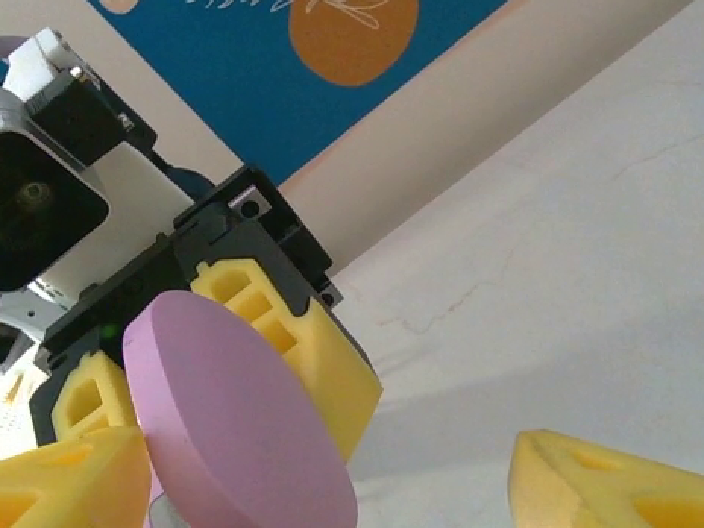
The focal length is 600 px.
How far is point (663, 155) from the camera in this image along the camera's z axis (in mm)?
586

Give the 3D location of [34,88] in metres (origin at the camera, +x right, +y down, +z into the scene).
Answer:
(-0.087, -0.048, 0.157)

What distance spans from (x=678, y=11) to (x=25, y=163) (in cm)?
80.1

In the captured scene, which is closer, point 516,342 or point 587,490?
point 587,490

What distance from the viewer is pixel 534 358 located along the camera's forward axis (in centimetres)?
52.3

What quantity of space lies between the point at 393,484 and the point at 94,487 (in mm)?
489

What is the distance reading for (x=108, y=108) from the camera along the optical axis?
0.160 m

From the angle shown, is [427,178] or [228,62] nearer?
[228,62]

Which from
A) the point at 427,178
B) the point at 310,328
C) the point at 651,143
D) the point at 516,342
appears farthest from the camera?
the point at 427,178

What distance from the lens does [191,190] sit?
0.201 metres

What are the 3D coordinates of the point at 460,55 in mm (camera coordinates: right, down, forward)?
(138, -266, 758)

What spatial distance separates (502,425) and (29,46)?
44.2 cm

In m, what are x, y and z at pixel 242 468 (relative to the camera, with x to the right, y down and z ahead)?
(-0.017, 0.032, 0.093)

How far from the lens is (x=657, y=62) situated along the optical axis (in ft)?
2.254

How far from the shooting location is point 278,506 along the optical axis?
0.306 feet

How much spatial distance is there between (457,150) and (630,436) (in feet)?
1.588

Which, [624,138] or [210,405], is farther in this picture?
[624,138]

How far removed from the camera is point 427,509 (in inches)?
19.33

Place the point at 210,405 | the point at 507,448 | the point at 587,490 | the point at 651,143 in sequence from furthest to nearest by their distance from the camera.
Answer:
1. the point at 651,143
2. the point at 507,448
3. the point at 210,405
4. the point at 587,490

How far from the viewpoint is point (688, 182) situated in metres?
0.547

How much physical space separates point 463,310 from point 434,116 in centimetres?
30.0

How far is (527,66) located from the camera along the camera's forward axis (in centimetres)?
78.2

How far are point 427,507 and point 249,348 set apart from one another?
42.0cm
